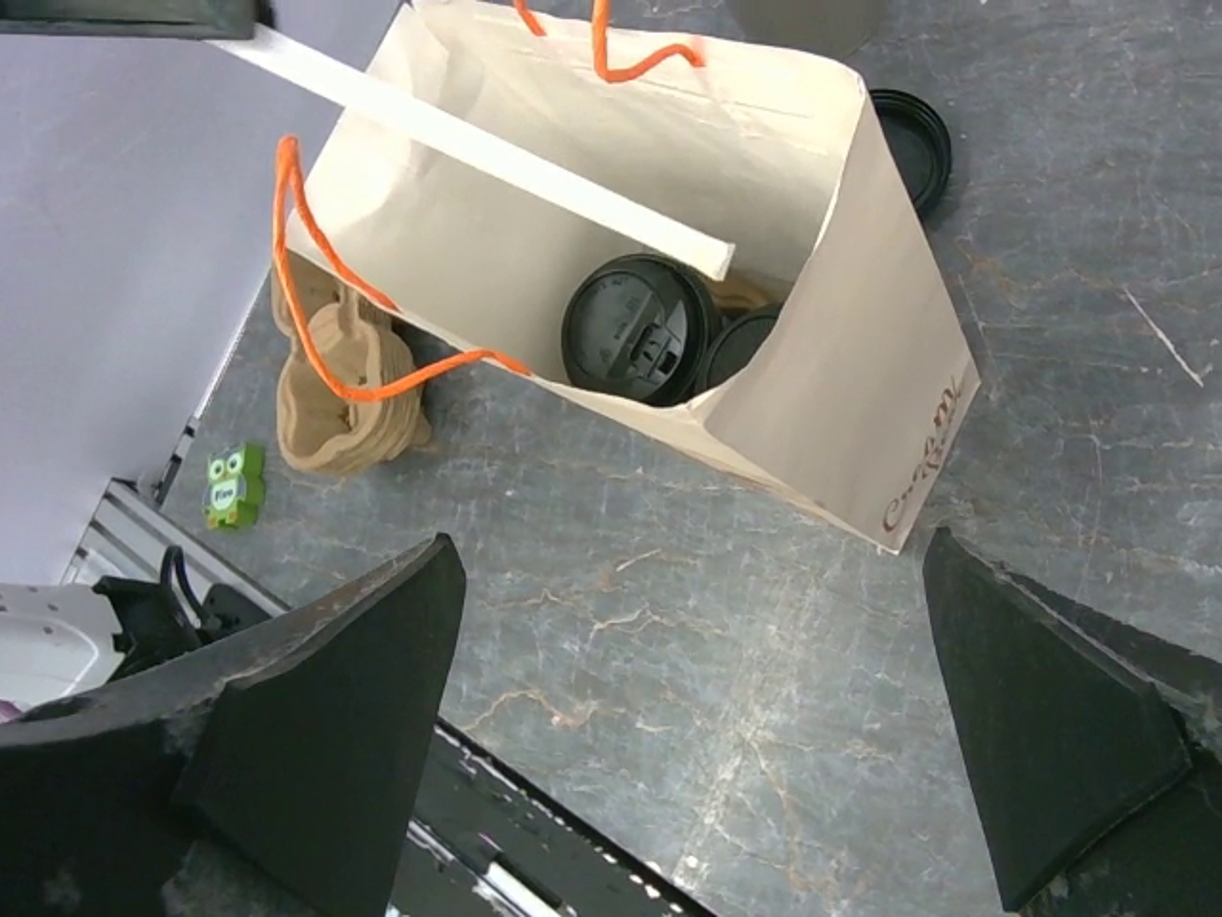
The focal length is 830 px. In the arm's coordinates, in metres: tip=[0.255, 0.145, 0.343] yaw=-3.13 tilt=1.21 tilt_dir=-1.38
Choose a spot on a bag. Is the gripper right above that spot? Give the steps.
Bag: pixel (493, 256)
Spot straight below the gripper: (958, 654)
Offset right in the image ≈ -0.186 m
Offset up in the image ≈ 0.188 m
Image right, in the arm's axes = (cos(yaw), sin(yaw)) = (cos(-3.13), sin(-3.13)) = (-1.000, -0.012)
Image up, in the arm's axes = (-sin(yaw), cos(yaw)) = (0.012, -1.000)
Move = offset right × image right + offset up × image up = -0.186 × (-1.000, -0.012) + 0.188 × (0.012, -1.000) = (0.188, -0.186) m
Target = tip + move = (0.255, 0.145) + (0.188, -0.186) = (0.443, -0.041) m
Distance to move = √(0.188² + (-0.186)²) = 0.264 m
Lined up (within 0.02 m)? 0.264 ≥ 0.02, so no
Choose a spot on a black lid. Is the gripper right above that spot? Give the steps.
Black lid: pixel (640, 316)
Spot straight below the gripper: (958, 654)
Offset right in the image ≈ -0.130 m
Offset up in the image ≈ 0.169 m
Image right, in the arm's axes = (cos(yaw), sin(yaw)) = (cos(-3.13), sin(-3.13)) = (-1.000, -0.012)
Image up, in the arm's axes = (-sin(yaw), cos(yaw)) = (0.012, -1.000)
Move = offset right × image right + offset up × image up = -0.130 × (-1.000, -0.012) + 0.169 × (0.012, -1.000) = (0.132, -0.167) m
Target = tip + move = (0.255, 0.145) + (0.132, -0.167) = (0.387, -0.022) m
Distance to move = √(0.132² + (-0.167)²) = 0.213 m
Lined up (within 0.02 m)? 0.213 ≥ 0.02, so no
